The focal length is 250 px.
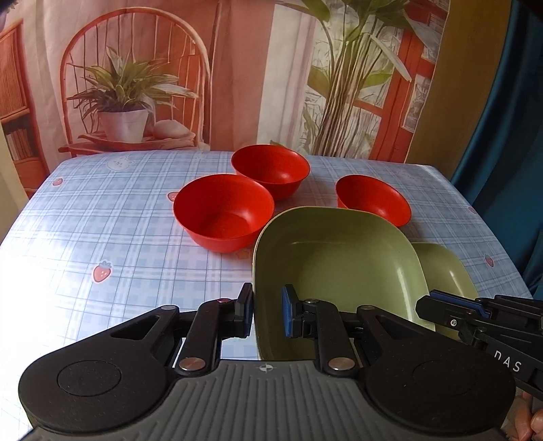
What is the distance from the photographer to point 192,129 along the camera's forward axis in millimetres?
519

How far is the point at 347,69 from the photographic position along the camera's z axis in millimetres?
423

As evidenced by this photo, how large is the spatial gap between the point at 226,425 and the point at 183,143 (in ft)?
1.908

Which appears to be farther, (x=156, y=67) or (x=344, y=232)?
(x=156, y=67)

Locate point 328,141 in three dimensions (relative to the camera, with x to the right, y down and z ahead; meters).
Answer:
(0.142, -0.196, 0.549)

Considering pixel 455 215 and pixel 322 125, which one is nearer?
pixel 455 215

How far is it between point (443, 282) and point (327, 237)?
0.704 feet

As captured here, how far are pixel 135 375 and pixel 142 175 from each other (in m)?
0.387

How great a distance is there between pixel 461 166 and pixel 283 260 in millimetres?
730

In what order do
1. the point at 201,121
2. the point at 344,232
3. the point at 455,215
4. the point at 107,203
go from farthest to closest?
the point at 201,121, the point at 455,215, the point at 107,203, the point at 344,232

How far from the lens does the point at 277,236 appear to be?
17.8cm

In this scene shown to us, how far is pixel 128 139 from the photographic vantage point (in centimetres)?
50.4

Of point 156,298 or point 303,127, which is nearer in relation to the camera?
point 156,298

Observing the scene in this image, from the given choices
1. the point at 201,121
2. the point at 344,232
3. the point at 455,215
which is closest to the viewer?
the point at 344,232

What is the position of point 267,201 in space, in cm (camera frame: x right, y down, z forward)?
(0.1, -2.9, 29.3)

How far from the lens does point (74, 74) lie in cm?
36.6

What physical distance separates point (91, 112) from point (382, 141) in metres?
0.686

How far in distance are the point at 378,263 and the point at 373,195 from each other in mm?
206

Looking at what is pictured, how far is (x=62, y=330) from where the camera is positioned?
0.182m

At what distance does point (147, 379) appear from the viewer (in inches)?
1.94

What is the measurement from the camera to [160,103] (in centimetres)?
46.0

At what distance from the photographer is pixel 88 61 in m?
0.355

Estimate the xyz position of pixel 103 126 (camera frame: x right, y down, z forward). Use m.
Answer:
(-0.388, -0.239, 0.479)
